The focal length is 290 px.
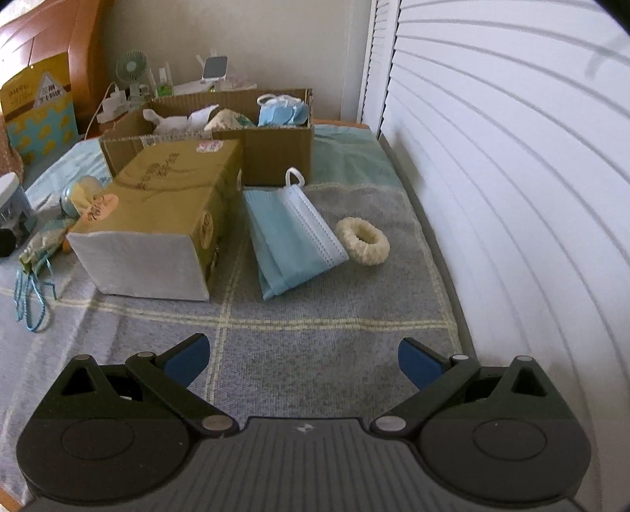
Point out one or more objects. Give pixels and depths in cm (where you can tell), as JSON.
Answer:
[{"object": "cream scrunchie", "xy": [364, 240]}, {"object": "yellow tissue box", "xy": [158, 221], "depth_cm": 14.9}, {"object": "grey blanket", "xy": [315, 339], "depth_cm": 16.9}, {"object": "blue face masks", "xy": [291, 232], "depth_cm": 18.8}]

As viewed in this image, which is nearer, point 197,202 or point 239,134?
point 197,202

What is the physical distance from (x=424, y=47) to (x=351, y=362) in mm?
339

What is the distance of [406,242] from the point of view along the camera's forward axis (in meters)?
0.23

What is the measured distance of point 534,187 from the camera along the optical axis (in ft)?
0.39

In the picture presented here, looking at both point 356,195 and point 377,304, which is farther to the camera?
point 356,195

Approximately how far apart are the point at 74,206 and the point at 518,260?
354mm

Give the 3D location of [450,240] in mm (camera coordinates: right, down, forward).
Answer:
(122, -26, 224)

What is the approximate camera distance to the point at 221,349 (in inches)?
6.39

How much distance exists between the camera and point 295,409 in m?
0.14

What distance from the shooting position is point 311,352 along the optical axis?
0.16 m

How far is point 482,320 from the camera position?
170mm

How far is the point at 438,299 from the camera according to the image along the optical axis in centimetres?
19.4

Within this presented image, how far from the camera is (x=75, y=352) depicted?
0.15 m

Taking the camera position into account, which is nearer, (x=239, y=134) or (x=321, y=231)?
(x=321, y=231)

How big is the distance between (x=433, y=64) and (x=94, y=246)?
34.2cm

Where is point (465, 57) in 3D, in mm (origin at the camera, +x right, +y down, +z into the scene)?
(134, -177, 168)

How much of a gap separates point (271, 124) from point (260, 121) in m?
0.03
